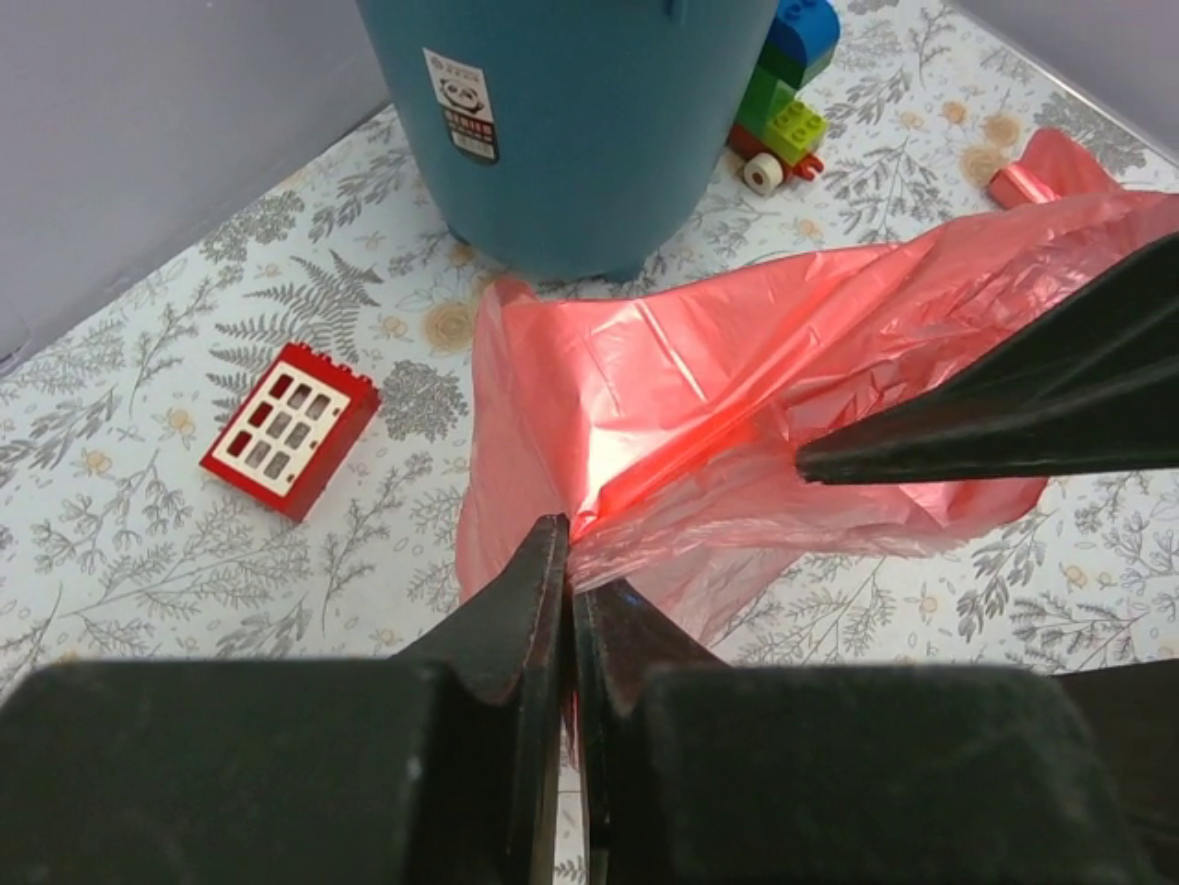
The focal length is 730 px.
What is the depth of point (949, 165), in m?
0.556
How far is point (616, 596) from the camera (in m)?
0.100
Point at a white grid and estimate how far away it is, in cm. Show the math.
Location: (308, 406)
Edge pixels: (247, 475), (314, 379)
Apparent size = √((314 − 247)² + (475 − 379)²) = 117 px
Real size ≈ 7.2 cm
Distance = focal length × real size ÷ apparent size = 730 × 7.2 ÷ 117 = 44.9 cm
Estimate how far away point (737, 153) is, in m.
0.555
